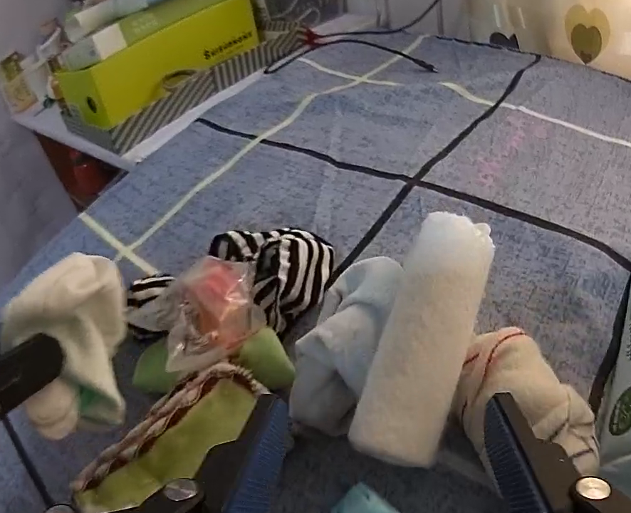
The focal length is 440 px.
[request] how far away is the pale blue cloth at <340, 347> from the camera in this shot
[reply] 17.1cm
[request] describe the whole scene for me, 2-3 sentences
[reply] Several bundled cloth items, including a white roll and a black-and-white striped bundle, sit on a blue fabric-covered surface with crossing dark and pale lines. A yellow-green box sits on a ledge at the upper left, with a dark cable nearby. Gripper parts show at the bottom and left edges.
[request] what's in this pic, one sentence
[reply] A wrist or gripper camera view of rolled and bundled cloth items lying on a blue surface with dark and pale lines, with gripper parts along the bottom edge.
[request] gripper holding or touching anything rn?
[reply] Nothing clearly held; contact isn't clear
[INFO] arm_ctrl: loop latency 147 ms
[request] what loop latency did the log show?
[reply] 147 ms
